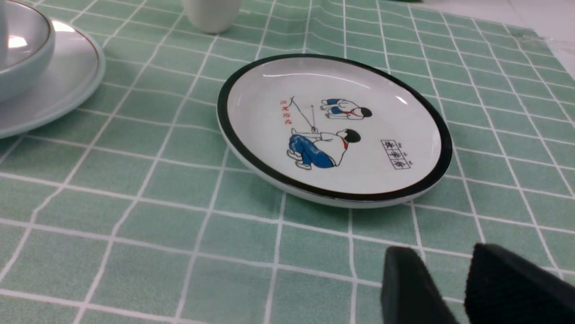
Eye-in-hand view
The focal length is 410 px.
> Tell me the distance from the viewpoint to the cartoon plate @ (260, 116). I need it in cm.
34.3 centimetres
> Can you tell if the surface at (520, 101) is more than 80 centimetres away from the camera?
No
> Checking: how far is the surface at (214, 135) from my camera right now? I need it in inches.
12.7 inches
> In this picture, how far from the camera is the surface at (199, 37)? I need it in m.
0.431 metres
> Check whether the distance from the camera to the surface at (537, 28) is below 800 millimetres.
Yes
